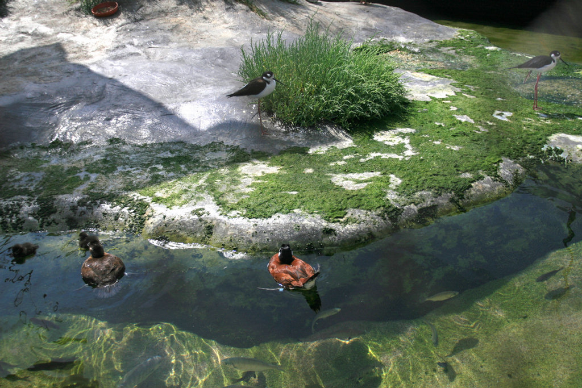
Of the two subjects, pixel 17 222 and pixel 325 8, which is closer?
pixel 17 222

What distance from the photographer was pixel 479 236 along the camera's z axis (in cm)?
417

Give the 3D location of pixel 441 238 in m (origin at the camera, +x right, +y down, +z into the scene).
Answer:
(1.45, 0.43, 4.12)

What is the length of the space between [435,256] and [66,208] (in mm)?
3713

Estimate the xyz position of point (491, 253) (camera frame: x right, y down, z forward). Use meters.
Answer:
(1.86, 0.55, 3.98)

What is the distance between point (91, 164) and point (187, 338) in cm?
281

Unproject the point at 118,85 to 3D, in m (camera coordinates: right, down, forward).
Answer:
(-2.66, -1.67, 6.59)

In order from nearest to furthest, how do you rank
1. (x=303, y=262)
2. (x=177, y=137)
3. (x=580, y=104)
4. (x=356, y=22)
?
(x=303, y=262), (x=177, y=137), (x=580, y=104), (x=356, y=22)

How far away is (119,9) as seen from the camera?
9070 millimetres

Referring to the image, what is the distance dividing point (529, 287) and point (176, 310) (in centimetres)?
292

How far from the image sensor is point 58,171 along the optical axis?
4.91m

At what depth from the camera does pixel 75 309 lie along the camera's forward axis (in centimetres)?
345

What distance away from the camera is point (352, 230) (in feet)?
13.3

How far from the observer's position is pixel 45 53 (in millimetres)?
7664

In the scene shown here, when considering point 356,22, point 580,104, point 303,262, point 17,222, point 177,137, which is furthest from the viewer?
point 356,22

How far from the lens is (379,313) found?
3377mm

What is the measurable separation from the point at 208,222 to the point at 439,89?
15.9 feet

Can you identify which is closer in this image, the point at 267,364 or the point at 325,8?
the point at 267,364

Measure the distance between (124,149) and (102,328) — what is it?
8.86ft

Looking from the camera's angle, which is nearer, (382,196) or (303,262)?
(303,262)

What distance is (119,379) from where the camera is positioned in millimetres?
2910

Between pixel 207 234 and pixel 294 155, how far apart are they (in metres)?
1.66

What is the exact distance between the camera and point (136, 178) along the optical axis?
4.79 metres
